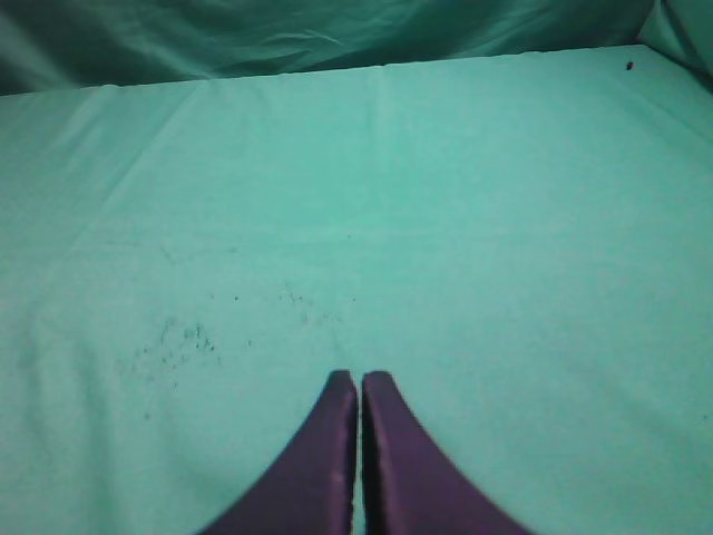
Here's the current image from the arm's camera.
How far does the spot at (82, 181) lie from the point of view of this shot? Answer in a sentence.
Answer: The spot at (82, 181) sits about 51.8 centimeters away.
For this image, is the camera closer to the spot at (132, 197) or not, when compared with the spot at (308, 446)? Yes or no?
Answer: No.
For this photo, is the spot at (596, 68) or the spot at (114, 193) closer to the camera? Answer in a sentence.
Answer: The spot at (114, 193) is in front.
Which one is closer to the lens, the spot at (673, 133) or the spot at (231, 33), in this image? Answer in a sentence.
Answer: The closer one is the spot at (673, 133).
